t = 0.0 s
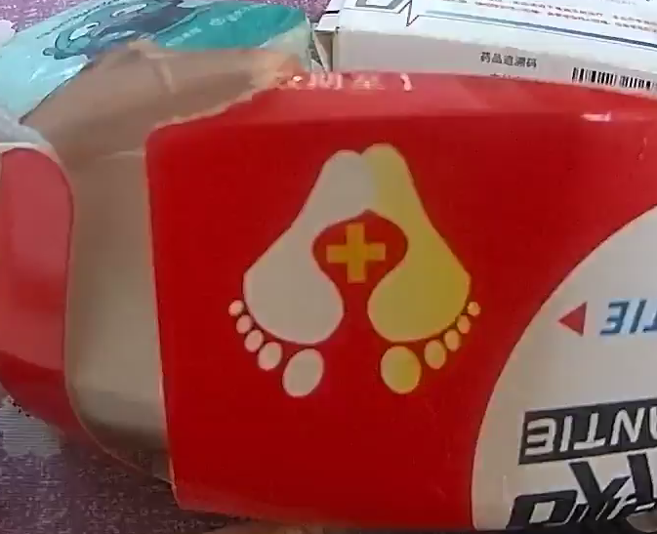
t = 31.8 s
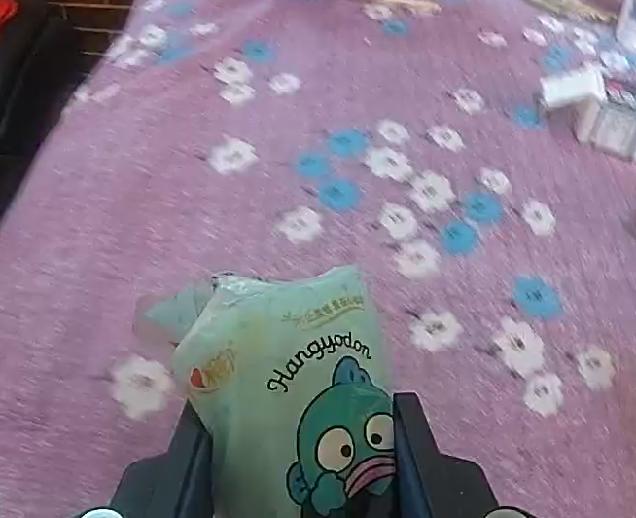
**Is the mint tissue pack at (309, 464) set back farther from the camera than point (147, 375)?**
nope

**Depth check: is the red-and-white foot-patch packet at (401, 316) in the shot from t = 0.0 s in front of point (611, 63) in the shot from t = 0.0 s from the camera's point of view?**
yep

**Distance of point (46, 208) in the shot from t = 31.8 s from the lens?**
about 27.0 cm

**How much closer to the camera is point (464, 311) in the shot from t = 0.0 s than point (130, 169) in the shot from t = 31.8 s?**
23.0 cm

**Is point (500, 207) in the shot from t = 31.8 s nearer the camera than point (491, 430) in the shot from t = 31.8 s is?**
nope

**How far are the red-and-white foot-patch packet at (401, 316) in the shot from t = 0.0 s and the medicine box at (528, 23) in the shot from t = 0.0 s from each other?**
about 8.4 cm

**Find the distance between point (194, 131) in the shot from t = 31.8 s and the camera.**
about 31.7 cm

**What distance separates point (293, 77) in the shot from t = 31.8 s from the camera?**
about 36.2 cm

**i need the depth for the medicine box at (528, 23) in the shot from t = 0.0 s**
about 11.3 cm

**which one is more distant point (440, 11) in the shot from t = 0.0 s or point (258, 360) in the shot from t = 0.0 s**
point (440, 11) in the shot from t = 0.0 s

